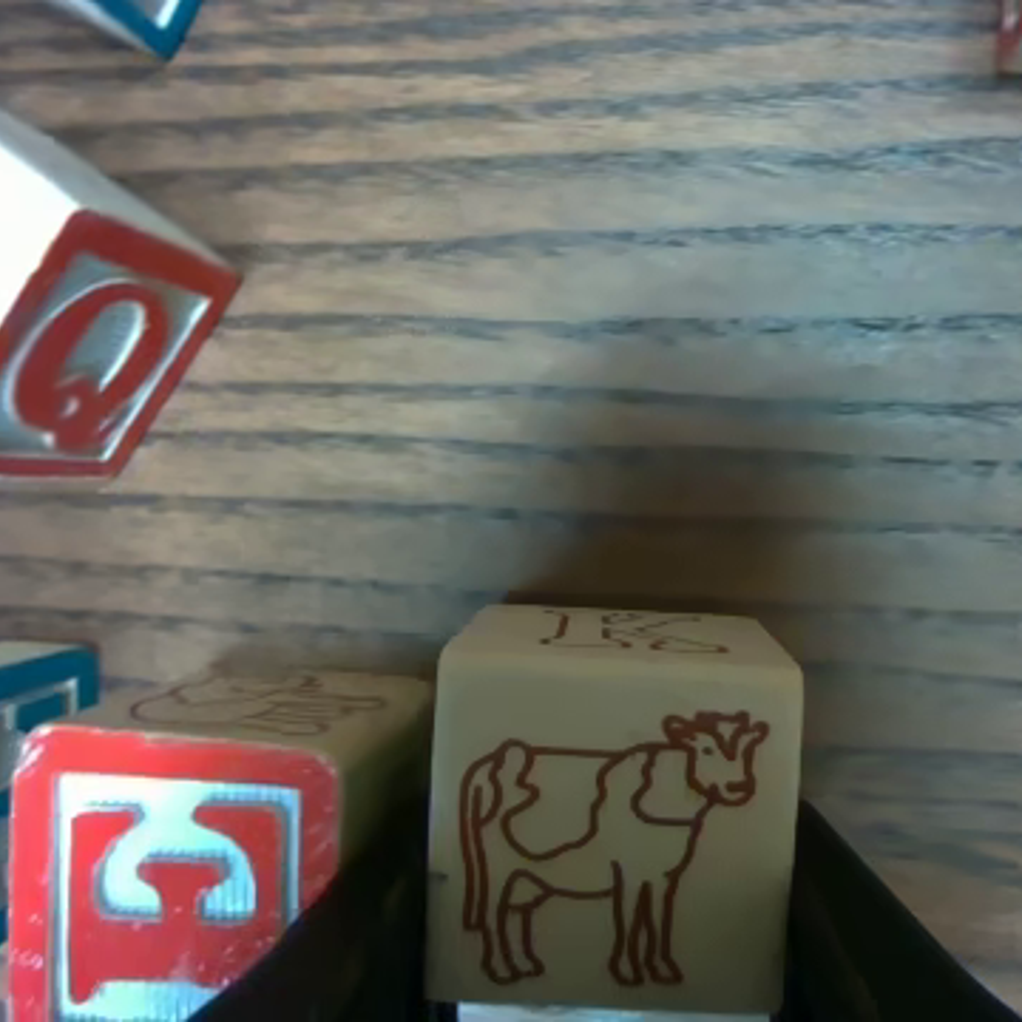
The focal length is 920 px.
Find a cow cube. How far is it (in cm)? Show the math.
Position in the image: (620, 824)
Opposite edges: (428, 810), (794, 826)
Span in pixels = √((794 − 428)² + (826 − 810)²) = 366 px
Real span ≈ 3.0 cm
Distance from the camera = focal length × real span / span in pixels = 920 × 3.0 / 366 = 7.5 cm
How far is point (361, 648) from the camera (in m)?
0.11
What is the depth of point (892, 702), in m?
0.10
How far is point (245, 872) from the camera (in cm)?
7.8
